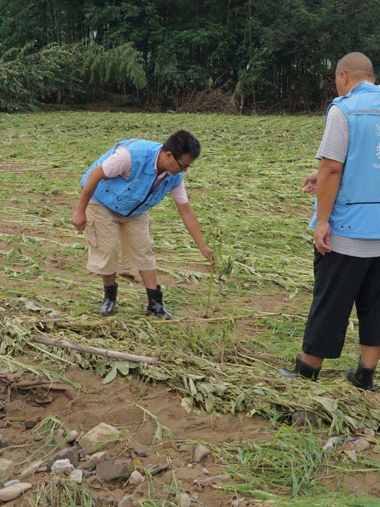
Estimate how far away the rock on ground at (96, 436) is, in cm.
280.9
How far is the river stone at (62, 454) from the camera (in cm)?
269.3
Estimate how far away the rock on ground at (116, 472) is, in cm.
258.8
